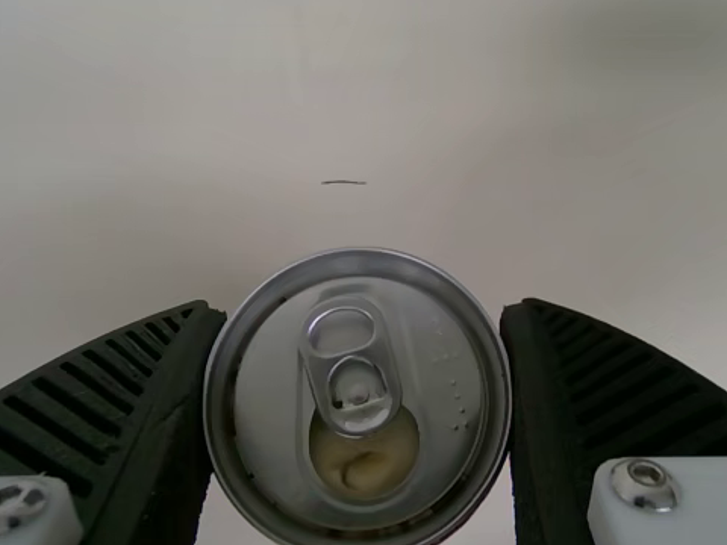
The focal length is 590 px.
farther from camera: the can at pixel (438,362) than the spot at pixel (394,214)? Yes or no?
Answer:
no
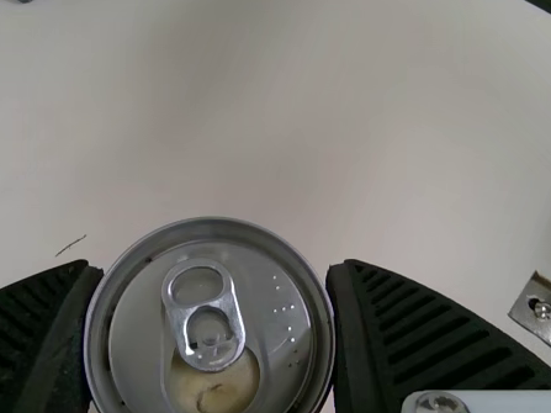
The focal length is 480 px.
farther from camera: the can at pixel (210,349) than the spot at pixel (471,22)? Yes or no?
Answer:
no
